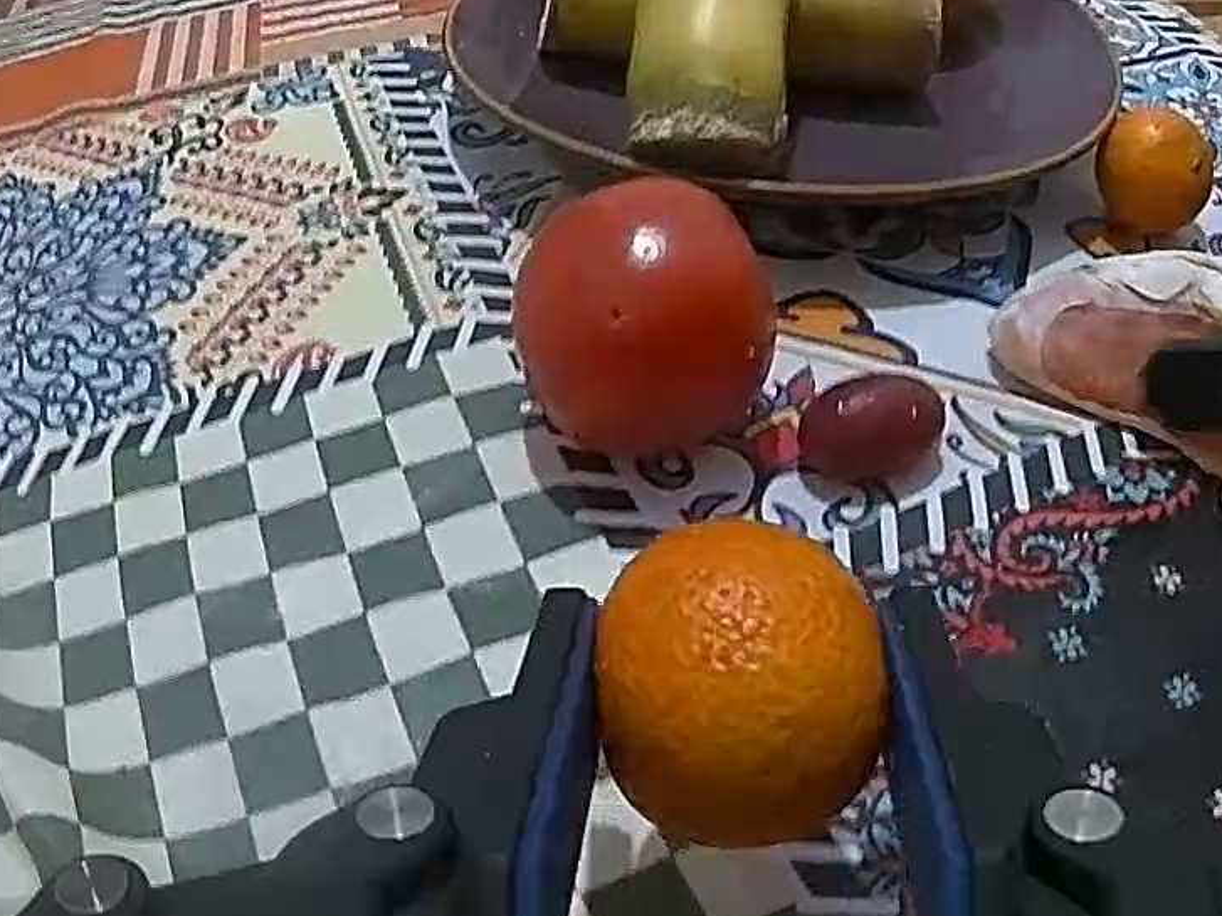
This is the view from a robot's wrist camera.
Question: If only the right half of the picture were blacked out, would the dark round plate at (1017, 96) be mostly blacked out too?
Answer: yes

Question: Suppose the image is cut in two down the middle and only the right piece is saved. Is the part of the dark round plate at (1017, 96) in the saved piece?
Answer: yes

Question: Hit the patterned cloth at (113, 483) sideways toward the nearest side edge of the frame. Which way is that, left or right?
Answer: left

